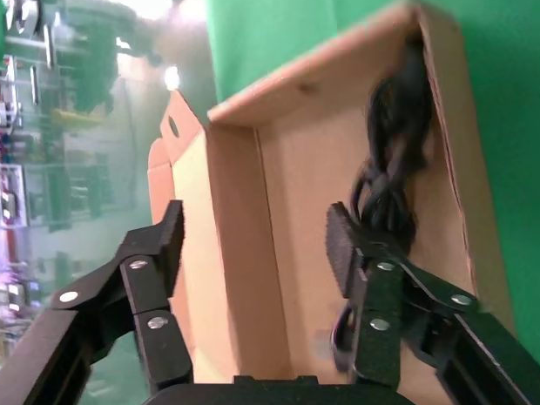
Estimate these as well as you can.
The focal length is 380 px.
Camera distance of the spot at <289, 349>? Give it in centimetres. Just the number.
34.1

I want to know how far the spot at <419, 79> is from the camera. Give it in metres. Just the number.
0.212

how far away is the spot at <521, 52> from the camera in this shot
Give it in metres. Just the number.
0.204

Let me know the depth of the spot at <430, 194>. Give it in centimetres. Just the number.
23.8

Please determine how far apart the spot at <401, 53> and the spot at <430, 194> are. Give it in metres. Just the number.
0.084

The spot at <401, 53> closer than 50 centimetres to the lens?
Yep.

